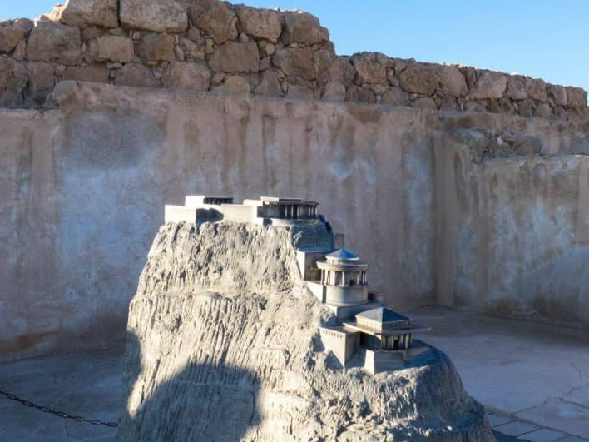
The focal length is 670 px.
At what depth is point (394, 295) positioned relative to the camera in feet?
27.5

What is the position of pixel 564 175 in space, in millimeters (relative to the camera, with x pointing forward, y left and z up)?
(7352, -2996, 508)

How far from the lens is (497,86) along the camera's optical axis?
9537mm

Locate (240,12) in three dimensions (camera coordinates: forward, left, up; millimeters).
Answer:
(7319, 598, 2325)

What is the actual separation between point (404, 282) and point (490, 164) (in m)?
1.81

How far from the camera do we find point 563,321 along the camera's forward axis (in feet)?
24.4

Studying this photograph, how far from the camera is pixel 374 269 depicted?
26.9 feet

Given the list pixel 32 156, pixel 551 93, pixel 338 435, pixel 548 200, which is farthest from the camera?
pixel 551 93

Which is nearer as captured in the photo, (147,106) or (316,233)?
(316,233)

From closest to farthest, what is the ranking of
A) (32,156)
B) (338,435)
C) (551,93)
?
(338,435), (32,156), (551,93)

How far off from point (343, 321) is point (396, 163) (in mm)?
5786

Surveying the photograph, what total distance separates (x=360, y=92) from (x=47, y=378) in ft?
16.2

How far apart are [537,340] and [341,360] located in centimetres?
487

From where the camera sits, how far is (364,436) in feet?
7.92

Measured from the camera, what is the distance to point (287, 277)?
10.2 feet

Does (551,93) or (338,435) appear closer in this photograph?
(338,435)

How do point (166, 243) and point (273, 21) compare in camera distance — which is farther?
point (273, 21)

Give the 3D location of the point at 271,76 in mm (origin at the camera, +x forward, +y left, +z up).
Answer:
(7547, 261, 1645)

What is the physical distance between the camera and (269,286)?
3163 millimetres

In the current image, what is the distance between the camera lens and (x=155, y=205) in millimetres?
6671

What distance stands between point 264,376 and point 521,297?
5674mm

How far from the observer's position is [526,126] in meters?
9.78

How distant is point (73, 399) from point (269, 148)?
3.40 m
